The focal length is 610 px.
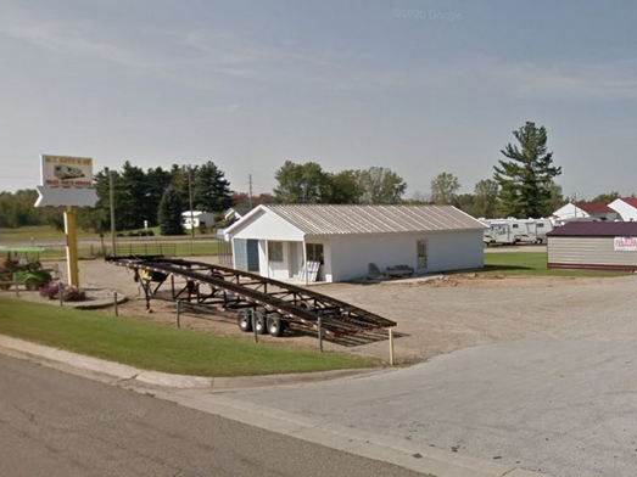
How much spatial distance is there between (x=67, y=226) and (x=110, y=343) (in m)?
16.6

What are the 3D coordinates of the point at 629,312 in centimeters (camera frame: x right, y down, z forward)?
(978, 232, 1905)

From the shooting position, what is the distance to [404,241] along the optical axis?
34248 millimetres

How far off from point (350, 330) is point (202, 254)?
132 feet

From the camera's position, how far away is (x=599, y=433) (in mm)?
7370

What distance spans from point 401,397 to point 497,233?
5710 cm

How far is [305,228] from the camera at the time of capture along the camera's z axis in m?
30.7

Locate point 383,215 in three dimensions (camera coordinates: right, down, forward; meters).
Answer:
(3.83, -1.33, 36.15)

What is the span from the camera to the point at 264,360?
11.9m

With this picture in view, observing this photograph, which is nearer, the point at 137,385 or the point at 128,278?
the point at 137,385

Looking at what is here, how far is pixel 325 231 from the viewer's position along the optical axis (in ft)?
100

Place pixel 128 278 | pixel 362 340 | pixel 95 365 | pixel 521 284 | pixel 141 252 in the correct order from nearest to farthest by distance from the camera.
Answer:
pixel 95 365 → pixel 362 340 → pixel 521 284 → pixel 128 278 → pixel 141 252

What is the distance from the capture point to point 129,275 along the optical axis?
3684 centimetres

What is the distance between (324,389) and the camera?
9953 millimetres

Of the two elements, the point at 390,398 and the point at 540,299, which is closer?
the point at 390,398

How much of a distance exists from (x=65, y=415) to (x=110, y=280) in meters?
26.9

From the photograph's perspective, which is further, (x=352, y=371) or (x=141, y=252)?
(x=141, y=252)

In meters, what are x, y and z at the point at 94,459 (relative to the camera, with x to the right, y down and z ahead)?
(-2.41, 2.38, 6.64)

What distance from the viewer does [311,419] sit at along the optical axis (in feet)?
26.7

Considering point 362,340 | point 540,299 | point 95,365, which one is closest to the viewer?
point 95,365

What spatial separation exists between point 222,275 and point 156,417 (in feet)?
47.5

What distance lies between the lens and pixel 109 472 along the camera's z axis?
6257 mm

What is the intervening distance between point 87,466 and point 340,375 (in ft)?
18.4
